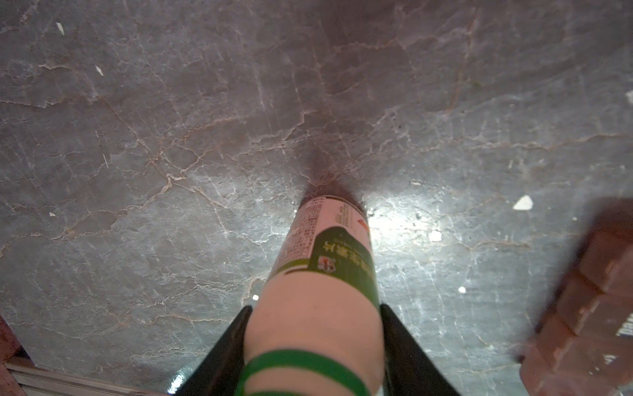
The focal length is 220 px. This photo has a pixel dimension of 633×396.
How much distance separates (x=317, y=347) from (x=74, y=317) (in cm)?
32.5

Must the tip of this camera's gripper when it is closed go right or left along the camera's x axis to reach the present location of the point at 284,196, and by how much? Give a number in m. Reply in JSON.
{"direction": "left", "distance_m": 0.018}

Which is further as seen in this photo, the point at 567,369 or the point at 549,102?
the point at 567,369

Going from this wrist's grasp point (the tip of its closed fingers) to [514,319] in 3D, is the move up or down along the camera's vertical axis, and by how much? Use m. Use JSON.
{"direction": "down", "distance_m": 0.031}

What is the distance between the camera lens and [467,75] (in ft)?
0.360

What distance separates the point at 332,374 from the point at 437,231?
111mm

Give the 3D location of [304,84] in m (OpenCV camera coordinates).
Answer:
(-0.005, -0.056, 0.123)

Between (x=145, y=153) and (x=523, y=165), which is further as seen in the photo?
(x=145, y=153)

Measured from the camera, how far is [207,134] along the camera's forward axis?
0.469 ft

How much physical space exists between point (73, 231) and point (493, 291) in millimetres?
335

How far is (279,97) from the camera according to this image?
12.8 centimetres

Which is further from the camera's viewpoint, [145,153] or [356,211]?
[145,153]

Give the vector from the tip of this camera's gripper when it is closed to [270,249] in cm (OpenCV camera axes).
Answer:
(-3.1, -1.0, 7.2)

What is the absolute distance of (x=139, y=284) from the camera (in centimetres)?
20.4

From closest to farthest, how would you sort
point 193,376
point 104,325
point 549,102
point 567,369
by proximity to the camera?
point 193,376 < point 549,102 < point 567,369 < point 104,325

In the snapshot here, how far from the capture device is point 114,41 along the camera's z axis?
0.436 feet

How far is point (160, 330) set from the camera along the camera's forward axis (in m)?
0.222

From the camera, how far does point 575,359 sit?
0.420ft

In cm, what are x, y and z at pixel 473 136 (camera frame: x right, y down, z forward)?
(8.5, -2.8, 11.8)

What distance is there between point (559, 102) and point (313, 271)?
139 mm

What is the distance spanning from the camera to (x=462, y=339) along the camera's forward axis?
0.539 ft

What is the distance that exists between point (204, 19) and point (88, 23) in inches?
2.97

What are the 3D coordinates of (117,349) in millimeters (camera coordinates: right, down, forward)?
(-217, 164, 247)

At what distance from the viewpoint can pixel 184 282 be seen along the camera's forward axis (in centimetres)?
19.3

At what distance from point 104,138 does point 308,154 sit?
147mm

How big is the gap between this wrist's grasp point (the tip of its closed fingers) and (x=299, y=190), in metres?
0.073

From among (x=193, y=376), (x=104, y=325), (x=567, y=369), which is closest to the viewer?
(x=193, y=376)
